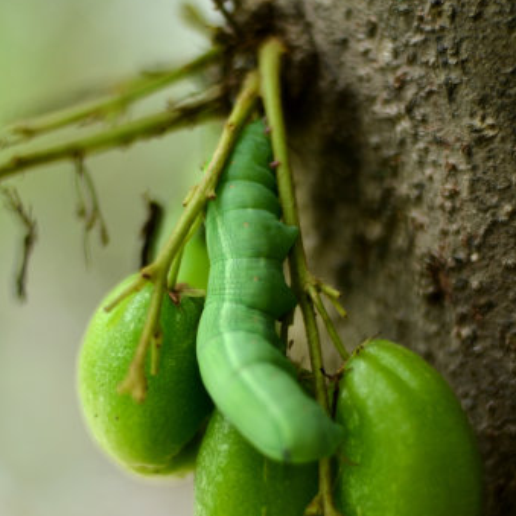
In reality, the green caterpillar is 0.7 inches wide.
The camera sees the fruit cluster at a depth of 10.2 inches.
Weighing the green stem at (309, 317) against the branch at (105, 101) for camera distance, the nearer is the green stem.
